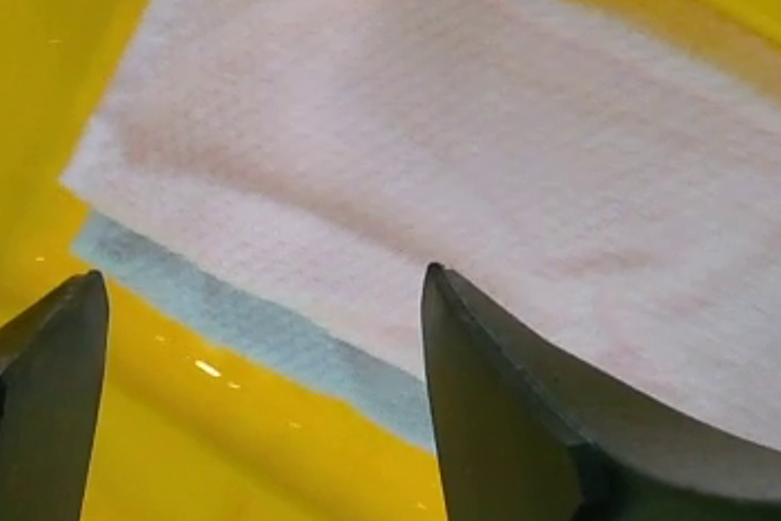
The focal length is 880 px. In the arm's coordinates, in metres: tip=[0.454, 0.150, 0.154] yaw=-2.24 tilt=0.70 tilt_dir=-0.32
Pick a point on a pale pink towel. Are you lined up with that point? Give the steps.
Pale pink towel: at (354, 101)
Where the gripper would land, going straight down: (367, 171)
Gap right in the image ~ -0.003 m
Gap up in the image ~ 0.019 m
Image right, in the arm's axes = (cos(yaw), sin(yaw)) = (cos(-2.24), sin(-2.24)) = (-0.620, -0.784)
Image up, in the arm's axes = (-sin(yaw), cos(yaw)) = (0.784, -0.620)
Move = gap right * image right + gap up * image up = -0.003 * (-0.620, -0.784) + 0.019 * (0.784, -0.620) = (0.017, -0.009) m
Goal = tip + move = (0.454, 0.150) + (0.017, -0.009) = (0.471, 0.141) m
Distance to move = sqrt(0.017**2 + (-0.009)**2) = 0.019 m
Lined up (within 0.02 m)? 0.019 < 0.02, so yes
